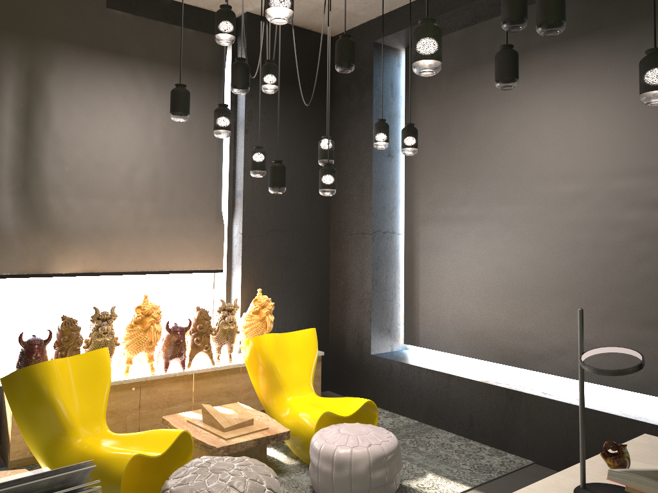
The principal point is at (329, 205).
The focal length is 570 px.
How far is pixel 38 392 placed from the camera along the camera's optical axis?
3.36 m

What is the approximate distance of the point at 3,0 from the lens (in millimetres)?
4598

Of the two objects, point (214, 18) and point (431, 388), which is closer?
point (431, 388)

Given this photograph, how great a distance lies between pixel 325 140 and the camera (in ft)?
14.2

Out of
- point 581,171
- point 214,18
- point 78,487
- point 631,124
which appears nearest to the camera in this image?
point 78,487

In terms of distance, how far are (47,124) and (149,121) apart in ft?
2.91

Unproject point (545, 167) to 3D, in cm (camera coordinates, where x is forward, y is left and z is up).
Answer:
(474, -181, 31)

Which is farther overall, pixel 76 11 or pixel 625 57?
pixel 76 11

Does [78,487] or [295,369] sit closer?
[78,487]

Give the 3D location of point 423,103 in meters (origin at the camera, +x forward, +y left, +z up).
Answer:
(5.87, -0.97, 1.06)

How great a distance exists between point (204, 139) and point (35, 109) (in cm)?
152

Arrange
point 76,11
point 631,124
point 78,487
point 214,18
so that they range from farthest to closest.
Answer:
point 214,18, point 76,11, point 631,124, point 78,487

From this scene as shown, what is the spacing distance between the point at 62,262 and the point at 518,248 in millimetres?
3882

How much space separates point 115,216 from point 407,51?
3.40m

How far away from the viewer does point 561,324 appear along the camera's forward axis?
180 inches

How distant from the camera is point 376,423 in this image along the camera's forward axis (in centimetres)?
434

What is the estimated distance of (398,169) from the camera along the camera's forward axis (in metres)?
6.02

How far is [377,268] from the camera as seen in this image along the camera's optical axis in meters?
5.78

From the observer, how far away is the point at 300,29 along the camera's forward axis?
6.15m

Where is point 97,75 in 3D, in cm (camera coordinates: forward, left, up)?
(503, 205, 115)

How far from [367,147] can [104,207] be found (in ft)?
8.54

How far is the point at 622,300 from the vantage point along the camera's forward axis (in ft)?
13.8

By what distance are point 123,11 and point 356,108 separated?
8.03 ft
